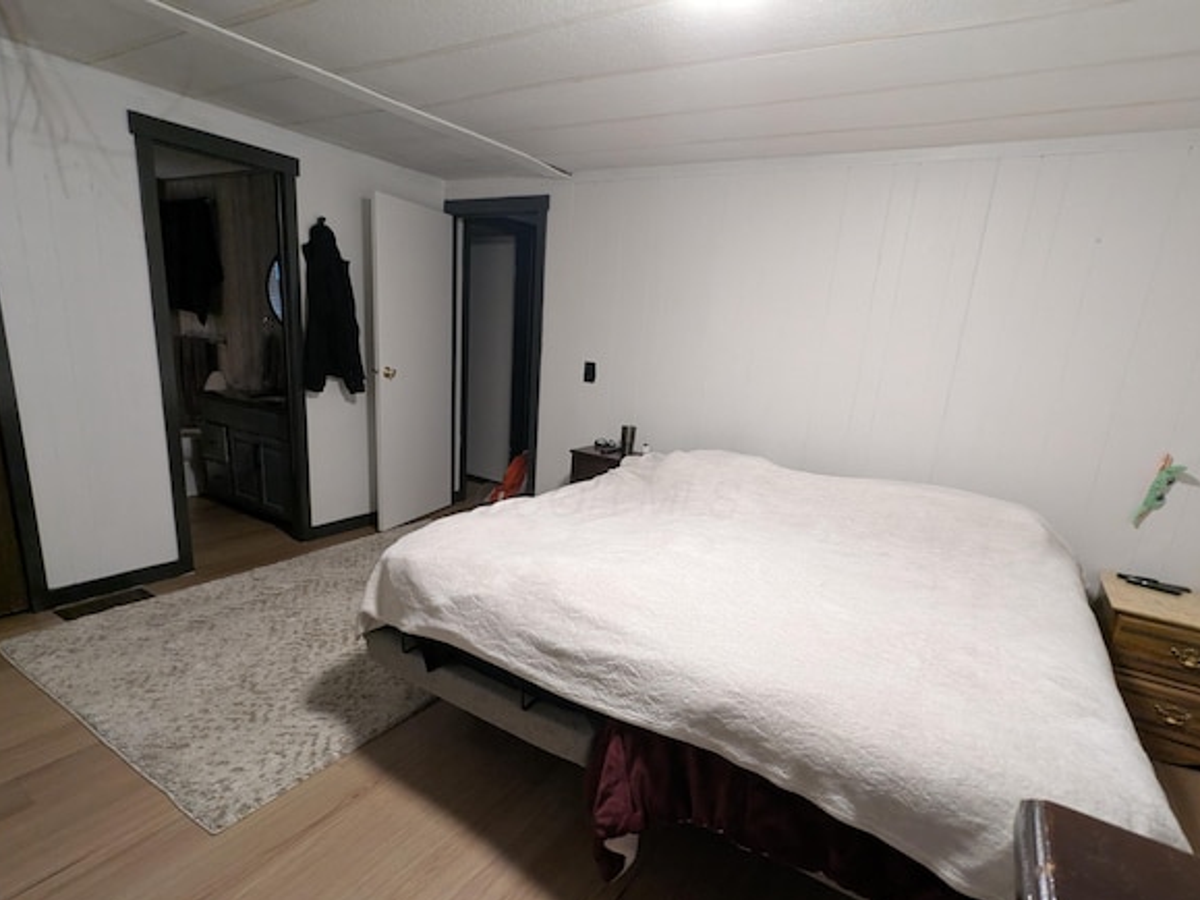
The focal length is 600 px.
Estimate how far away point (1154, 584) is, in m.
2.27
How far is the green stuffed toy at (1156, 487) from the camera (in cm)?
227.1
